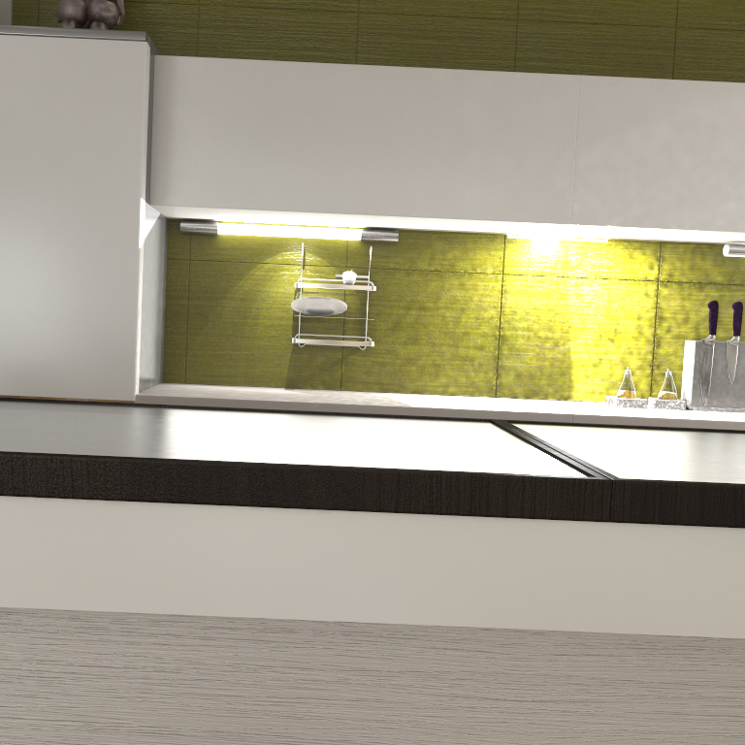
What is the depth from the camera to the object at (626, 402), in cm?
277.3
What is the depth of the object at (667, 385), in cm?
278.3
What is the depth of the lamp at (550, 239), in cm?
285.5
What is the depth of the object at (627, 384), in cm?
277.0
